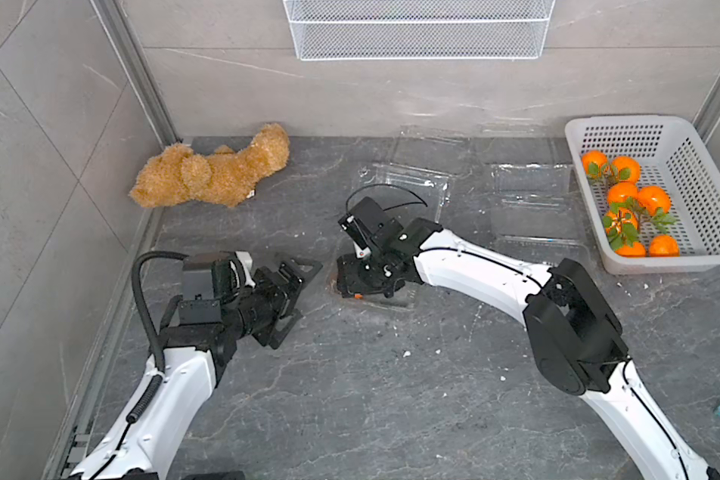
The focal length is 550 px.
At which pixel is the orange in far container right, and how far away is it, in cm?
(660, 245), 98.4 cm
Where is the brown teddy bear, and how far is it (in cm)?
(181, 172), 98.8 cm
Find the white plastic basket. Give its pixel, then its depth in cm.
(654, 196), 104.8 cm
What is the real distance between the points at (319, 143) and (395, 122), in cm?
17.6
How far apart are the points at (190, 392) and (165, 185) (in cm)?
58.0
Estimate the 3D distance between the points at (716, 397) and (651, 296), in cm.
18.6
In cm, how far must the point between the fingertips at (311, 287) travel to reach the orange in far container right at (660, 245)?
61.7
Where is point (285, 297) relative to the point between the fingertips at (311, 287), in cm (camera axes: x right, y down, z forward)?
-1.5, -0.7, -11.1
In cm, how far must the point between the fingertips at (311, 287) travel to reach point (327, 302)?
12.4
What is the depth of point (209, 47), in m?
1.084
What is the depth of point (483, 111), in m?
1.218
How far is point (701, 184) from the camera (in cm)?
106.2
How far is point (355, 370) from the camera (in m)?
0.904
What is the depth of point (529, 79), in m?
1.146
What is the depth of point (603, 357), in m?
0.622
